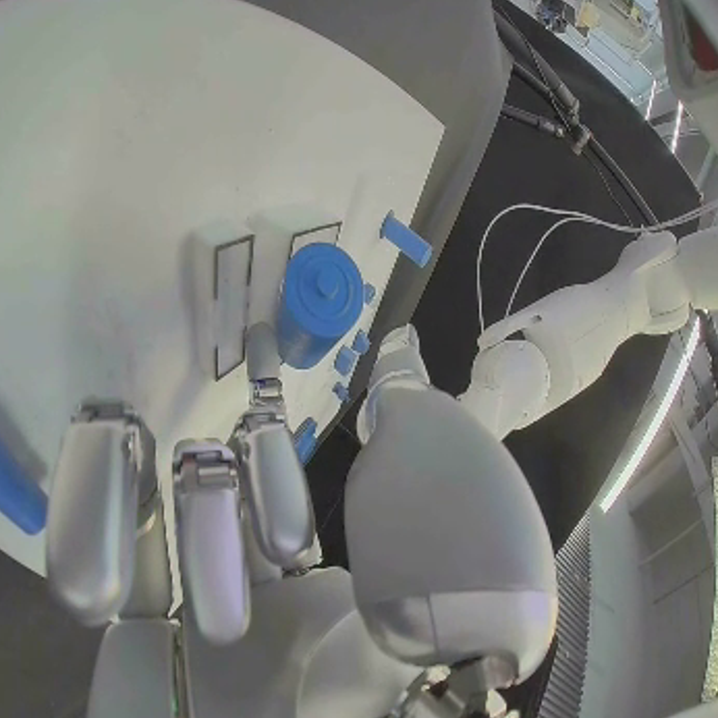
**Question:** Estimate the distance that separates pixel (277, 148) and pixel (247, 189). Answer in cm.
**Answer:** 2 cm

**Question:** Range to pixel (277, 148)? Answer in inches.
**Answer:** 4 in

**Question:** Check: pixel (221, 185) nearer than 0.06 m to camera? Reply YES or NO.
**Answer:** NO

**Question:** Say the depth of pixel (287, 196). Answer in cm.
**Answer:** 12 cm

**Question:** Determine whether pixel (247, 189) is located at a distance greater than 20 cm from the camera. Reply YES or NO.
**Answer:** NO

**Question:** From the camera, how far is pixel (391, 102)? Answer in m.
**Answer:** 0.15 m

